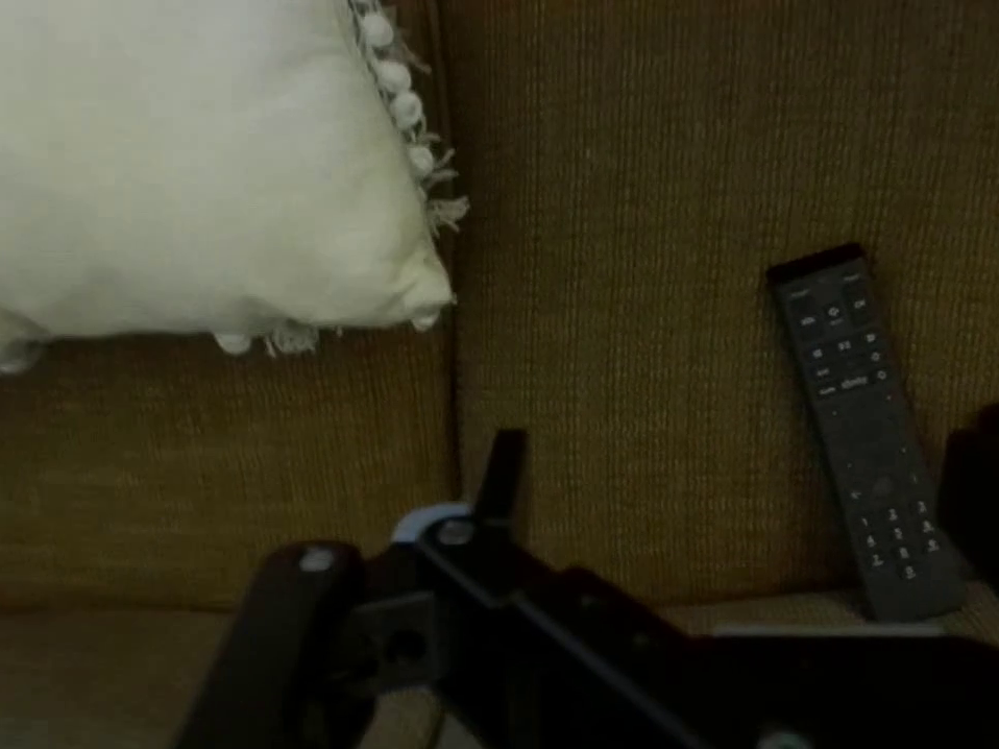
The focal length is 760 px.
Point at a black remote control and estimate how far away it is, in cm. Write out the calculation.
Pixel: (858, 427)
Edge pixels: (812, 255), (922, 619)
Size in pixels = √((922 − 812)² + (619 − 255)²) = 380 px
Real size ≈ 17.9 cm
Distance from the camera = focal length × real size ÷ size in pixels = 760 × 17.9 ÷ 380 = 35.8 cm
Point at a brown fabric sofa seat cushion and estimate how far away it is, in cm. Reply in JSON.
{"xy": [635, 262], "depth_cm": 38.0}
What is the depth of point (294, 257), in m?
0.302
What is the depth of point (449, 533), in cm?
11.4
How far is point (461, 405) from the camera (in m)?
0.429
